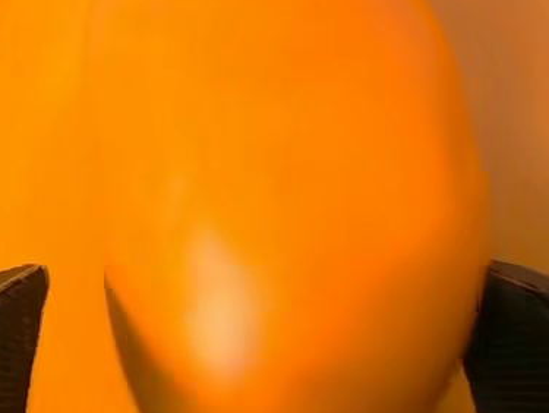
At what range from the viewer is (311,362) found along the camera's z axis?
2.79 inches

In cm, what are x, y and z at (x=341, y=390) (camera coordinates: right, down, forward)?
(0.8, 2.3, 7.3)

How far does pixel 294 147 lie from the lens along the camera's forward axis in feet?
0.236

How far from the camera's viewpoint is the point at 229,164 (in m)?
0.072

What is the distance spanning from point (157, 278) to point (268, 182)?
2.0 centimetres

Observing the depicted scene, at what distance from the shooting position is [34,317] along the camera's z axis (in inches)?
3.39

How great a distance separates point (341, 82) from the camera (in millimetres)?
75

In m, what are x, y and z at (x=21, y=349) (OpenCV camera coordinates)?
(-0.037, 0.021, 0.080)

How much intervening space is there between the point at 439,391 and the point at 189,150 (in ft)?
0.159

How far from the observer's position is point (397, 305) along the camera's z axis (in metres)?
0.074

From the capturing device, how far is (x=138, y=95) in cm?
8.0

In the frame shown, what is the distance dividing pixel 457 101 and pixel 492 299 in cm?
2.8

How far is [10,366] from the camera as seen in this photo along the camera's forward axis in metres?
0.075

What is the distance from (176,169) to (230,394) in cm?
3.0

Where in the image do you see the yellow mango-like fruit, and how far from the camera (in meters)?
[287, 185], 0.071 meters
